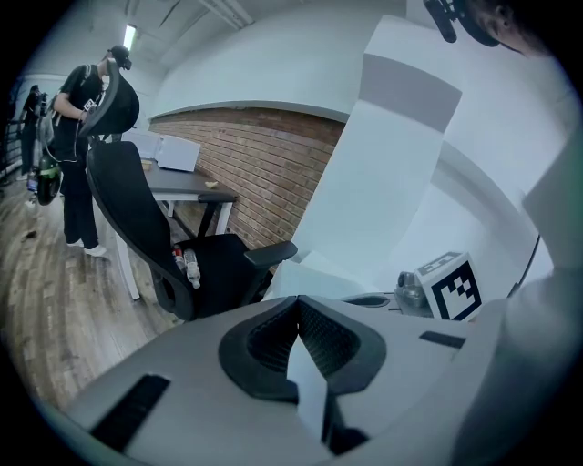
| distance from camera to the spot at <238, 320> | 0.06 meters |
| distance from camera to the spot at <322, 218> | 0.58 meters |
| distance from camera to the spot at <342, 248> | 0.56 meters |
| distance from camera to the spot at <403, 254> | 0.46 meters |
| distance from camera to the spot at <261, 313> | 0.07 meters |
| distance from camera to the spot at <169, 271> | 0.31 meters |
